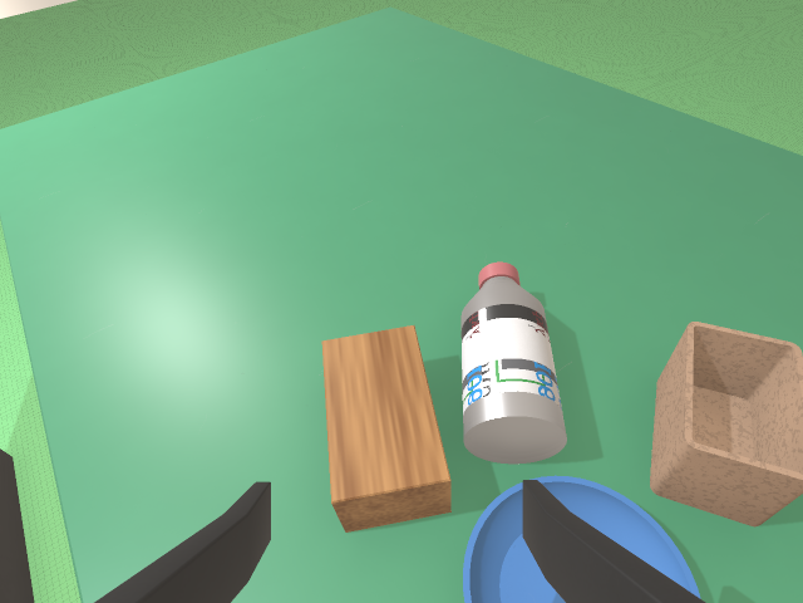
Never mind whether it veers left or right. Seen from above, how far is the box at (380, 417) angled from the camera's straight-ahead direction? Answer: 4 degrees.
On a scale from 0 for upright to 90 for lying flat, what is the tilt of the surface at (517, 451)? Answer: 0 degrees.
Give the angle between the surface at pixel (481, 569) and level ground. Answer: 43 degrees.
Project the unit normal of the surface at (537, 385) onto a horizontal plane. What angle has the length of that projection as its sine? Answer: 26 degrees.
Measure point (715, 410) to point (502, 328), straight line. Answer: 15 centimeters.
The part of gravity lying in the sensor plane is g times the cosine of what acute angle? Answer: 47 degrees.
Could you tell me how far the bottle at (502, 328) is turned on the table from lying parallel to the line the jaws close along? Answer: 86 degrees.
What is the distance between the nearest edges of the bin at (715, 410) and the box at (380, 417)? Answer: 12 centimeters.
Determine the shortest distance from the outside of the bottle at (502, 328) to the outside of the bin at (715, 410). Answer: 5 centimeters.
